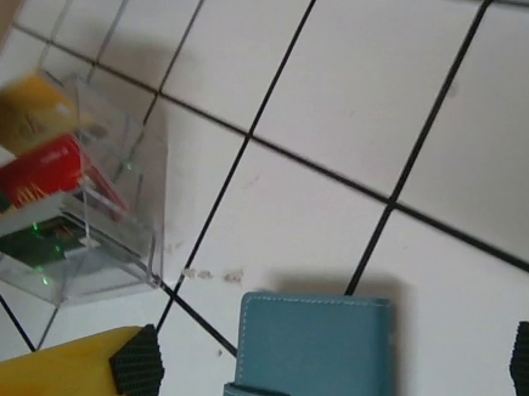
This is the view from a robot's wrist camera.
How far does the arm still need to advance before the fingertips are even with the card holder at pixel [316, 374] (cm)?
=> 6.8 centimeters
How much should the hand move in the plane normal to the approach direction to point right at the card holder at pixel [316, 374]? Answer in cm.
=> left by 0.6 centimeters, then down by 8.6 centimeters
